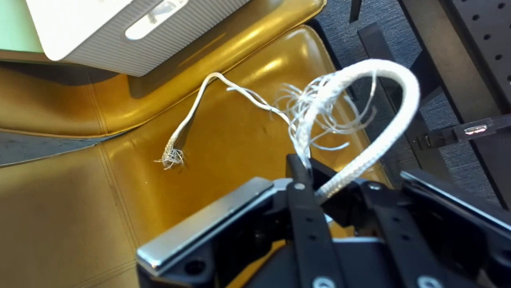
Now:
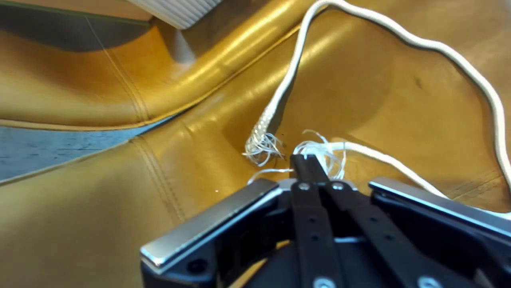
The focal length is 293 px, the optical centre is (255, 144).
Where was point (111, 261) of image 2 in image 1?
[67, 213]
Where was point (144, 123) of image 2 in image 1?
[105, 135]
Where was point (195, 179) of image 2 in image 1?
[133, 173]
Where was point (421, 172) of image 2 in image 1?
hidden
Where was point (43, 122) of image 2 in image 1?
[39, 131]
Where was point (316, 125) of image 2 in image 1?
[206, 148]
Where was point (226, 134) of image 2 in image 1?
[154, 147]
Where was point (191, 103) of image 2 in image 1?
[137, 125]
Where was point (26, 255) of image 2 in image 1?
[19, 200]
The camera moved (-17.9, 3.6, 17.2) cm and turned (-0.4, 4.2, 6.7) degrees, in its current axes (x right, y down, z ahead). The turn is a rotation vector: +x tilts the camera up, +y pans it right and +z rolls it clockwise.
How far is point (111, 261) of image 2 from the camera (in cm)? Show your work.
Same point in image 1: (67, 213)
Lens distortion: small
With the camera's turn undone = (67, 213) rotated by (0.4, -4.2, -6.7) degrees = (46, 238)
Parallax in x = 46 - 111 = -65 px
Pixels from centre = 46 - 255 = -209 px
Depth = (focal length * move right - pixels from centre * move ahead) / parallax = (293 * (-17.9) - (-209) * 17.2) / (-65) = (-5244.7 - (-3594.8)) / (-65) = -1649.9 / (-65) = 25.4 cm
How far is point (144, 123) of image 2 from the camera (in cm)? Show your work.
Same point in image 1: (105, 135)
Lens distortion: small
With the camera's turn undone = (105, 135) rotated by (0.4, -4.2, -6.7) degrees = (77, 152)
Parallax in x = 77 - 144 = -67 px
Pixels from centre = 77 - 255 = -178 px
Depth = (focal length * move right - pixels from centre * move ahead) / parallax = (293 * (-17.9) - (-178) * 17.2) / (-67) = (-5244.7 - (-3061.6)) / (-67) = -2183.1 / (-67) = 32.6 cm
